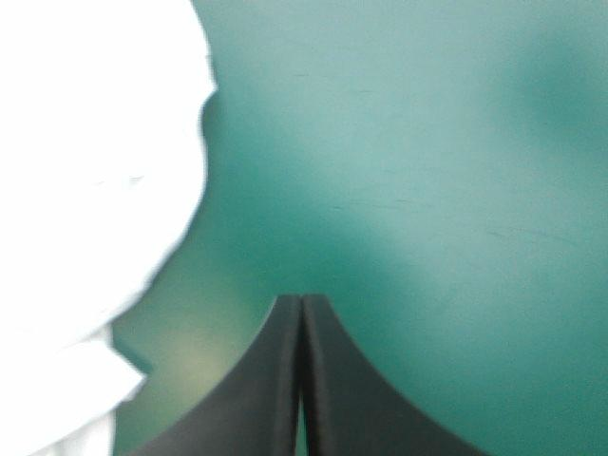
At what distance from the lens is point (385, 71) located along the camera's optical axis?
30.5 cm

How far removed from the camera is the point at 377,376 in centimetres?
8.0

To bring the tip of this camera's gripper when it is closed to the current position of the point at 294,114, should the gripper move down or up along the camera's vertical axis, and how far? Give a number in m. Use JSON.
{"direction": "up", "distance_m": 0.090}

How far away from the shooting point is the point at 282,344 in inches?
3.56

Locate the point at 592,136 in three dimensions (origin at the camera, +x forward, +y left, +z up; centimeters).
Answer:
(28.3, -17.4, 4.1)

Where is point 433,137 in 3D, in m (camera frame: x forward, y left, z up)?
(0.301, -0.085, 0.043)

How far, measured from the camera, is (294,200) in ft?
0.999

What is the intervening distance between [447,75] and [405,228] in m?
0.102

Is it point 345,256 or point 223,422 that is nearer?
point 223,422

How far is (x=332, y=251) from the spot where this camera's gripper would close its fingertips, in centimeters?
17.9

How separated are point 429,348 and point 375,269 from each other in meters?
0.056

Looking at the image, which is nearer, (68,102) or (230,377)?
(230,377)

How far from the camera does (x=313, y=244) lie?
0.301 m

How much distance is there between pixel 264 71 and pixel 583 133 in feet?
0.656

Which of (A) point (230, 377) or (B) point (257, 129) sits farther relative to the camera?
(B) point (257, 129)

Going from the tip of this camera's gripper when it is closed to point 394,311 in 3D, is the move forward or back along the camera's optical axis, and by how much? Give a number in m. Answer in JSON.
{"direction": "forward", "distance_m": 0.170}

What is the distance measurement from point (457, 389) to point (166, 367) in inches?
7.22

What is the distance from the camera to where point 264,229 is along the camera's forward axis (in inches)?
12.06

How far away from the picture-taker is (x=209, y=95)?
1.039 feet

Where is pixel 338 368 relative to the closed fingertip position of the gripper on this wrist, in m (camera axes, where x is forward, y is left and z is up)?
(-0.038, -0.005, 0.003)

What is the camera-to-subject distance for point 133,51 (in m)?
0.326

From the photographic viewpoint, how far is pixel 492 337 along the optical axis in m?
0.281

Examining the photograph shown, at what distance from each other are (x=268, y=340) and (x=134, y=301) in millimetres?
252

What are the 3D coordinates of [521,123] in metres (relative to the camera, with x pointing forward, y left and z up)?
(0.292, -0.136, 0.050)
